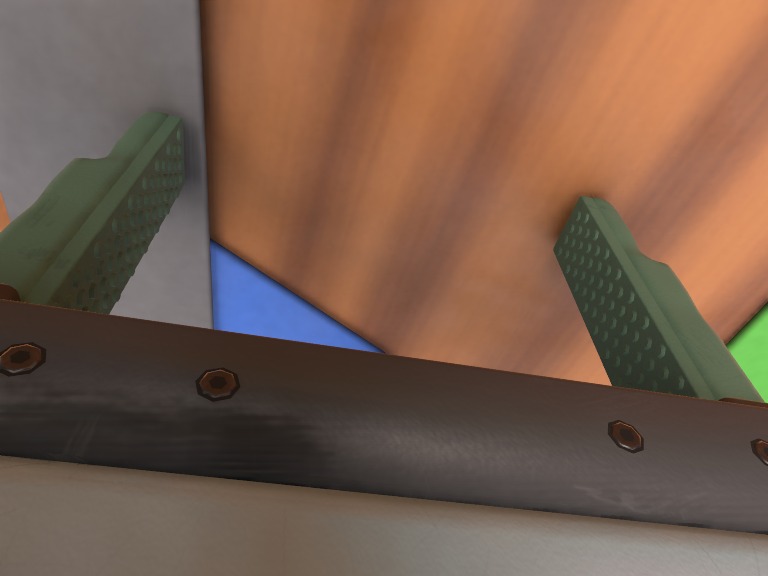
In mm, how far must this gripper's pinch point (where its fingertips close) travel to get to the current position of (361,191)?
9

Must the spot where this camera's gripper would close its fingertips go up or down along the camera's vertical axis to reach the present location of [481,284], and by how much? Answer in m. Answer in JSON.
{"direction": "down", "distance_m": 0.027}

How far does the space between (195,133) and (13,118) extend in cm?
4.8

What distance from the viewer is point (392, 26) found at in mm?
126

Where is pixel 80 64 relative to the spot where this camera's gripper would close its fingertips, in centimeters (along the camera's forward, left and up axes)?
(-2.1, 7.4, 2.6)

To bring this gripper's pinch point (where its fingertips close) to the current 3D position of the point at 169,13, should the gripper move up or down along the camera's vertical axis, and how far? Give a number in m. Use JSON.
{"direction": "up", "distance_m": 0.035}

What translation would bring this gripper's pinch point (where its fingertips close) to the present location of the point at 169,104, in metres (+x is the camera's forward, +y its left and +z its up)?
(-0.016, 0.055, 0.019)

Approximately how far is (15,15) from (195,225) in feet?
0.21

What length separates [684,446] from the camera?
0.07 m

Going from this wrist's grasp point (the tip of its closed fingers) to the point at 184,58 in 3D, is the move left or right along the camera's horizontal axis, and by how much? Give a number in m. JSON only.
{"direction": "left", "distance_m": 0.048}

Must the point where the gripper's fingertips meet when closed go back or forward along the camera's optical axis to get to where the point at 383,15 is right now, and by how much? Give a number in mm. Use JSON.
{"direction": "back", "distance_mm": 25}

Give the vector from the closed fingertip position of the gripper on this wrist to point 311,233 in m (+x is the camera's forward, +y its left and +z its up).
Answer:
(0.016, 0.023, -0.011)

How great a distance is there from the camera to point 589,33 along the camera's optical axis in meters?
0.13

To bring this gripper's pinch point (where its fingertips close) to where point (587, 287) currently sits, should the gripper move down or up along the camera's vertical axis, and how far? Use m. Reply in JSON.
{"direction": "down", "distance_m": 0.028}

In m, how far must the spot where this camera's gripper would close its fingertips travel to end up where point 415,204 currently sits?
0.01

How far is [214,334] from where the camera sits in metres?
0.07

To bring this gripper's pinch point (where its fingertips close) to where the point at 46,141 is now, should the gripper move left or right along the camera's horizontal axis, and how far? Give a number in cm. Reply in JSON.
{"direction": "left", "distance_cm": 9.1}

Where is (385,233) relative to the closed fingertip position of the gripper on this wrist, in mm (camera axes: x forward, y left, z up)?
(15, 0, -11)

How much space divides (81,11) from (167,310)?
9.3cm

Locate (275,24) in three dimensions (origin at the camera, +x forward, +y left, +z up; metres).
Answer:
(0.127, 0.026, 0.064)
